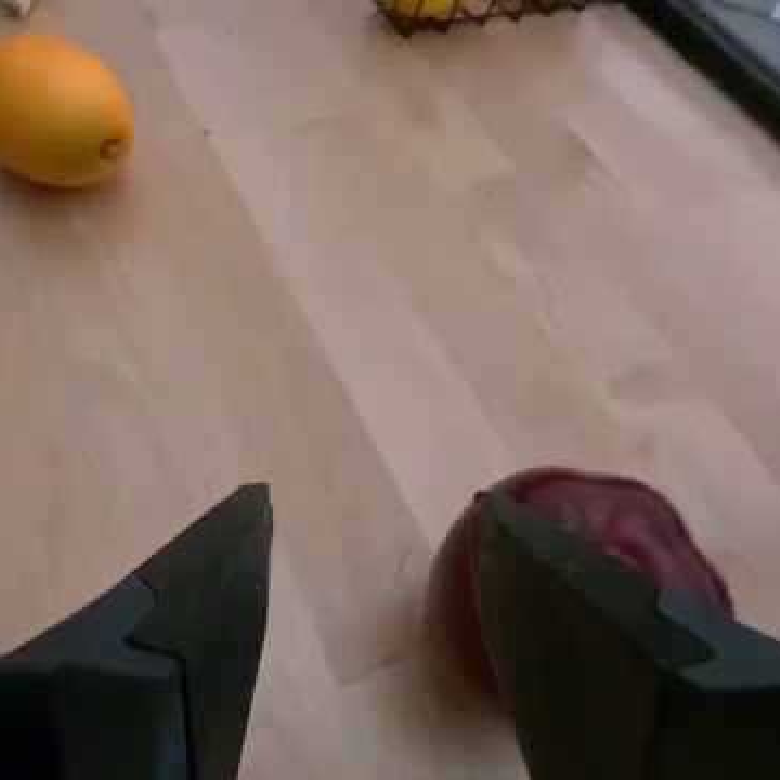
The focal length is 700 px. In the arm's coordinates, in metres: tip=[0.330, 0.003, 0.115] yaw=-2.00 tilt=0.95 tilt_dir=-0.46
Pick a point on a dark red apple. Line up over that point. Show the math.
Dark red apple: pixel (625, 514)
Going straight down, the gripper lands at: (332, 681)
Error right in the image ≈ 0.067 m
Error up in the image ≈ 0.024 m
Image right, in the arm's axes = (cos(yaw), sin(yaw)) = (cos(-2.00), sin(-2.00)) = (-0.416, -0.909)
Image up, in the arm's axes = (-sin(yaw), cos(yaw)) = (0.909, -0.416)
Move = error right × image right + error up × image up = 0.067 × (-0.416, -0.909) + 0.024 × (0.909, -0.416) = (-0.006, -0.071) m
Goal = tip + move = (0.330, 0.003) + (-0.006, -0.071) = (0.324, -0.068) m
Distance to move = √((-0.006)² + (-0.071)²) = 0.071 m
Lined up before moving (within 0.02 m)? 0.071 ≥ 0.02, so no
